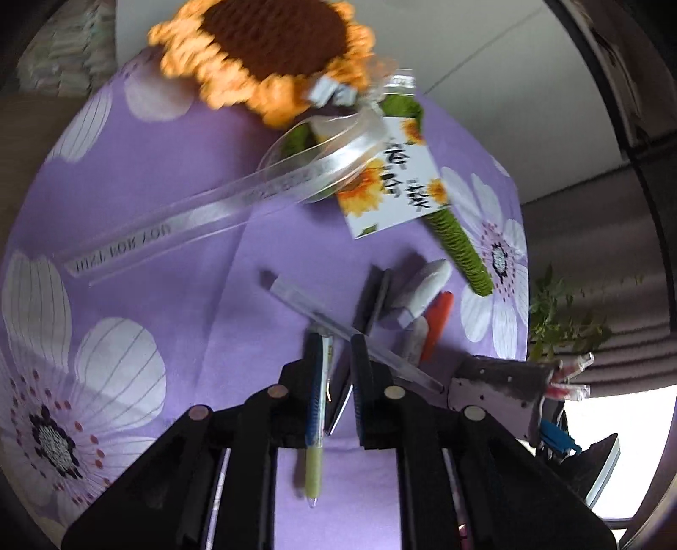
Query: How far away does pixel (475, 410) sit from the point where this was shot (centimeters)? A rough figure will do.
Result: Depth: 7 cm.
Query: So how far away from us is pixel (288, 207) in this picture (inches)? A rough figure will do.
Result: I'd estimate 7 in.
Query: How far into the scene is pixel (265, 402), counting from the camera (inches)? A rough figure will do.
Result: 3 in from the camera.
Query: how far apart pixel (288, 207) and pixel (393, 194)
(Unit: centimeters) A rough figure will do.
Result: Just about 8 cm.
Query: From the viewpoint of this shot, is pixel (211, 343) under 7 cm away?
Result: no
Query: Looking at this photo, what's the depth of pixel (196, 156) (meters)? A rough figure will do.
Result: Roughly 0.14 m from the viewpoint.
